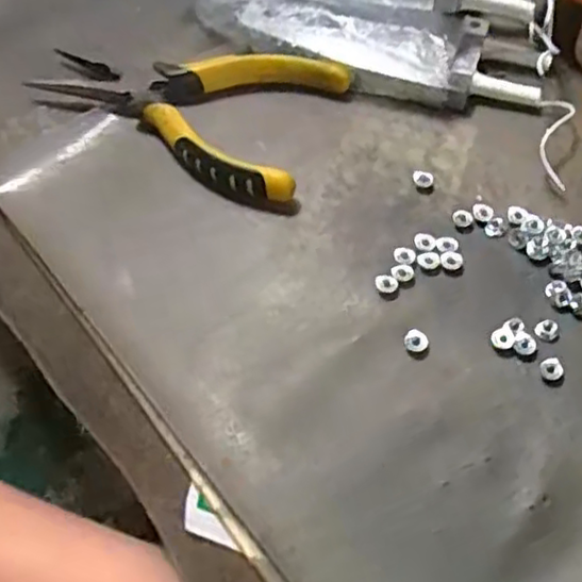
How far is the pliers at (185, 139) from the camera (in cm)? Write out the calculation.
Edges: (26, 83), (295, 211)
Real size parallel to the image plane ≈ 14.6 cm
Size in pixels = √((295 − 26)² + (211 − 83)²) = 298 px
Focal length ≈ 710 px
Depth = focal length × real size ÷ size in pixels = 710 × 14.6 ÷ 298 = 34.8 cm
